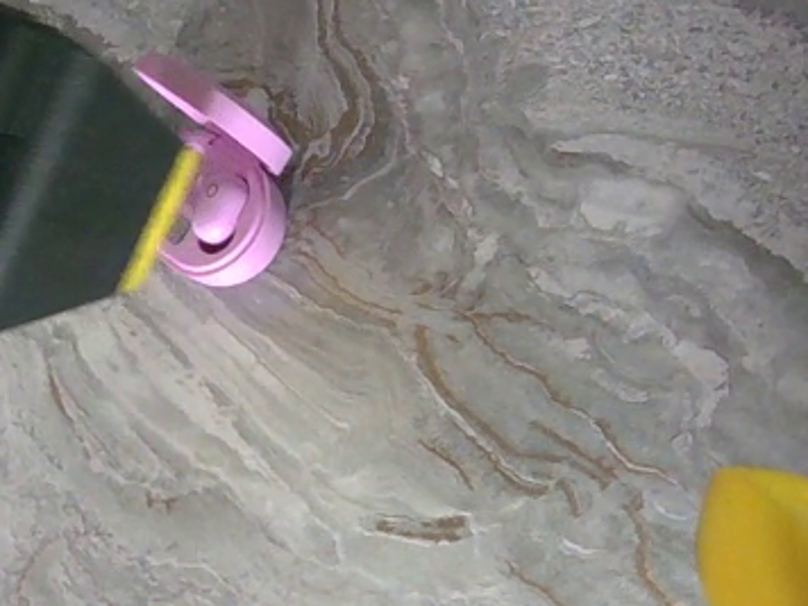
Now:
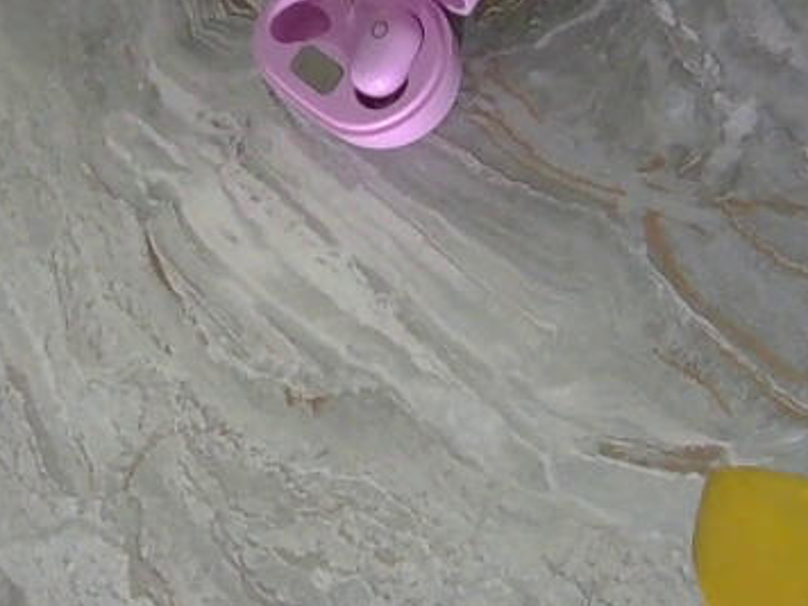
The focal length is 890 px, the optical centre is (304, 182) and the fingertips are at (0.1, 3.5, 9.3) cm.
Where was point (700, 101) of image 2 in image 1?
[458, 235]
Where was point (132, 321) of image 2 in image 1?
[33, 442]
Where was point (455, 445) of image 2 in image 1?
[270, 531]
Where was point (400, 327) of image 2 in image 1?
[235, 434]
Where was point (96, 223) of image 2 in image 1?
[12, 361]
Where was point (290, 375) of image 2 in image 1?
[151, 480]
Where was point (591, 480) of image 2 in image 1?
[369, 552]
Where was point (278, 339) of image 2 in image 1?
[143, 450]
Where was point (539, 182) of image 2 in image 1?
[341, 307]
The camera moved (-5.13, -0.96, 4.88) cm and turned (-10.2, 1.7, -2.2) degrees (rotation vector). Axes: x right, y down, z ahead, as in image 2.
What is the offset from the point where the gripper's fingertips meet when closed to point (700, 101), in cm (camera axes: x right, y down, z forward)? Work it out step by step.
Match in image 1: (458, 235)
Lens distortion: small
Corrected for the turn = (458, 235) rotated by (10.2, -1.7, 2.2) degrees = (432, 82)
Shift in x = 432 - 700 = -268 px
Pixels from centre = 432 - 304 = 128 px
Depth = (focal length * move right - pixels from centre * move ahead) / shift = (890 * (-5.13) - 128 * 4.88) / (-268) = (-4565.7 - 624.64) / (-268) = -5190.34 / (-268) = 19.4 cm
Right of the camera = (x - centre x) * depth / focal length = (700 - 304) * 19.4 / 890 = 8.6 cm
Down from the camera = (y - centre y) * depth / focal length = (101 - 182) * 19.4 / 890 = -1.8 cm
Offset = (right, down, depth) - fingertips = (8.6, -1.8, 19.4) - (0.1, 3.5, 9.3) = (8.5, -5.3, 10.1) cm
Between the fingers? no
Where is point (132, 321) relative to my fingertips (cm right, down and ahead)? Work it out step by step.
Match in image 1: (33, 442)
Lens distortion: small
Corrected for the turn = (33, 442) rotated by (10.2, -1.7, 2.2) degrees = (7, 268)
Shift in x = 7 - 132 = -125 px
Pixels from centre = 7 - 304 = -297 px
Depth = (focal length * move right - pixels from centre * move ahead) / shift = (890 * (-5.13) - (-297) * 4.88) / (-125) = (-4565.7 - (-1449.36)) / (-125) = -3116.34 / (-125) = 24.9 cm
Right of the camera = (x - centre x) * depth / focal length = (132 - 304) * 24.9 / 890 = -4.8 cm
Down from the camera = (y - centre y) * depth / focal length = (321 - 182) * 24.9 / 890 = 3.9 cm
Offset = (right, down, depth) - fingertips = (-4.8, 3.9, 24.9) - (0.1, 3.5, 9.3) = (-4.9, 0.4, 15.6) cm
Between the fingers? no
